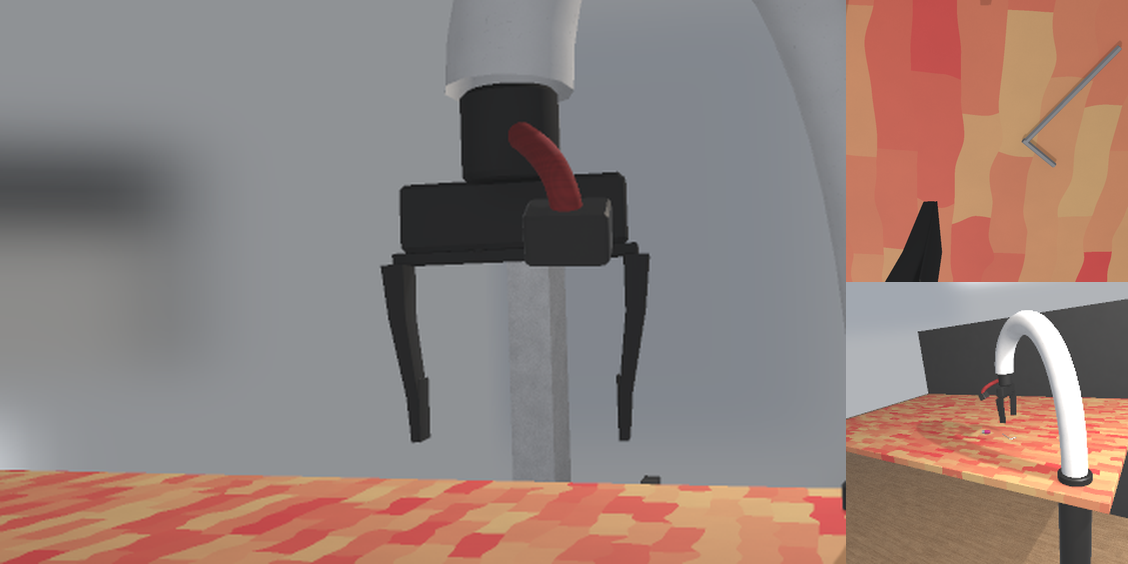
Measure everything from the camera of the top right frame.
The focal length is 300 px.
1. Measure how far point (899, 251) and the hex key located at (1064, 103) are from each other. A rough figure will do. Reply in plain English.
They're about 16 centimetres apart.
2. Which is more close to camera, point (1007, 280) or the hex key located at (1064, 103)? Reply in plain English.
The hex key located at (1064, 103) is closer.
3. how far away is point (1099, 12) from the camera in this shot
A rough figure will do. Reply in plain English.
That's 15 centimetres.
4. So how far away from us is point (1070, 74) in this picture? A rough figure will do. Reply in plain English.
The depth is 17 centimetres.
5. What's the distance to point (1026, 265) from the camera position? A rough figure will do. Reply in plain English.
It's 23 centimetres away.
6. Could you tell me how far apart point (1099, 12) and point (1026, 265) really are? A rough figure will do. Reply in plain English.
It comes to 18 centimetres.
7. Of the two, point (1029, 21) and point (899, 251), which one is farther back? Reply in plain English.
point (899, 251)
